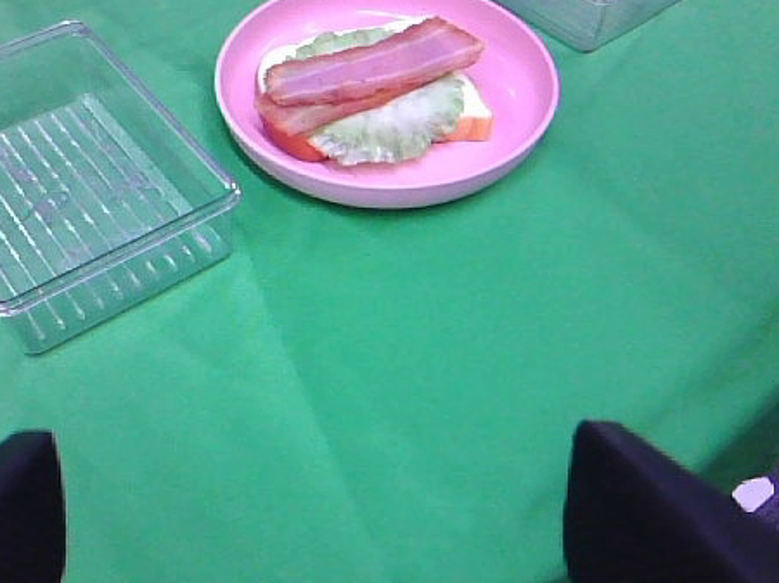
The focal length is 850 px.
Question: What forward distance along the gripper's pointing direction separates the fingertips from the bacon at pixel (x=390, y=66)? Roughly is fine. Write numbers in words.
Answer: Forty-three centimetres.

Question: Sideways move to line up with the bacon at pixel (x=390, y=66), please. Roughly is fine. Write numbers in words.
Answer: Five centimetres right.

